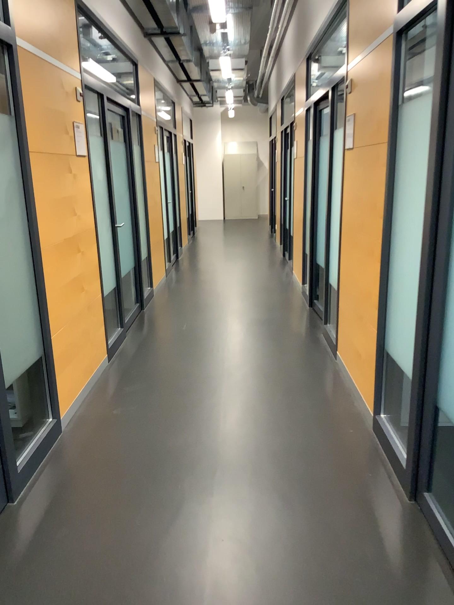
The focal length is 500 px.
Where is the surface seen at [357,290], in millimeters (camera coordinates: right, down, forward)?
(851, -34, 3254)

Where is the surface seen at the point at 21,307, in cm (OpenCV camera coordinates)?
(-101, 6, 247)

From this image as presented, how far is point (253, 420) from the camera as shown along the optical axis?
2996 millimetres

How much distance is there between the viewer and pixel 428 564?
1890mm

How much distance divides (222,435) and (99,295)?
1512mm

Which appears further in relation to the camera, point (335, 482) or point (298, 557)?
point (335, 482)

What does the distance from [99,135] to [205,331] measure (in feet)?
6.26

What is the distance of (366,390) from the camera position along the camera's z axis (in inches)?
120

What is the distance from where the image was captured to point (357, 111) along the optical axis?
3.10 m

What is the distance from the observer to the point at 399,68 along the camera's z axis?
2.26 meters

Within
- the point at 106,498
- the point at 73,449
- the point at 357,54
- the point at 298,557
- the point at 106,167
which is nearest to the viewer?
the point at 298,557

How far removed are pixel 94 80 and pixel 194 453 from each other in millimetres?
2694

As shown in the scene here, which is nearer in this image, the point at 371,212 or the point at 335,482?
the point at 335,482

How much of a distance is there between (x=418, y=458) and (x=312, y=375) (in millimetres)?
1502

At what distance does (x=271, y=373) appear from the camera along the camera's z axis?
368 cm

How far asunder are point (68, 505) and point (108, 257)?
7.35ft

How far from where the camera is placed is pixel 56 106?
2.87 metres

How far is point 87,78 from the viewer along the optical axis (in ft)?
11.4

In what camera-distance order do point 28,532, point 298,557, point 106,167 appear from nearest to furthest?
point 298,557 → point 28,532 → point 106,167

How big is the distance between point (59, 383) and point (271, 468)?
4.27 ft

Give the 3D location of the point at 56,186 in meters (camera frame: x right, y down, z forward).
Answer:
(-0.98, -0.63, 2.89)

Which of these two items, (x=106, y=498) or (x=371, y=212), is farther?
(x=371, y=212)

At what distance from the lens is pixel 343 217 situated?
11.5 ft
